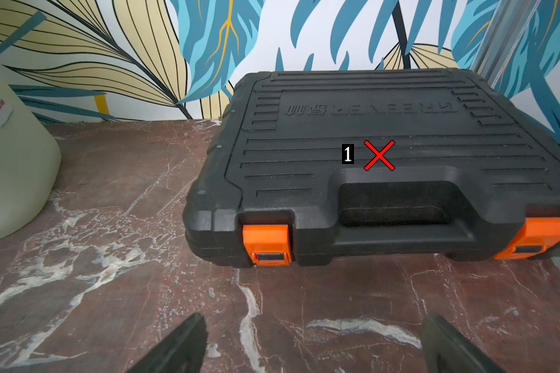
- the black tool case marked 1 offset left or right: 0.063 metres to the right
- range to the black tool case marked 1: 0.217 metres
